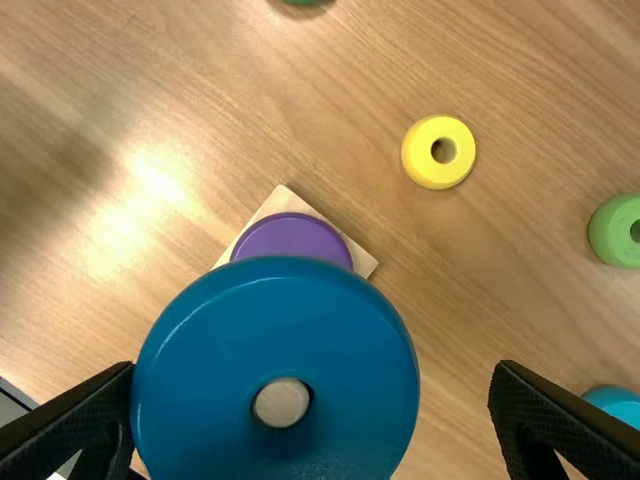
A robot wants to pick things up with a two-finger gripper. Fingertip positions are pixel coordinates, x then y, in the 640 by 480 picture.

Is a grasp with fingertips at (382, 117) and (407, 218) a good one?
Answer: No

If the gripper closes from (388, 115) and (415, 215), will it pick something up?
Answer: No

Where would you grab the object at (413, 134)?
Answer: [[416, 105], [448, 203]]

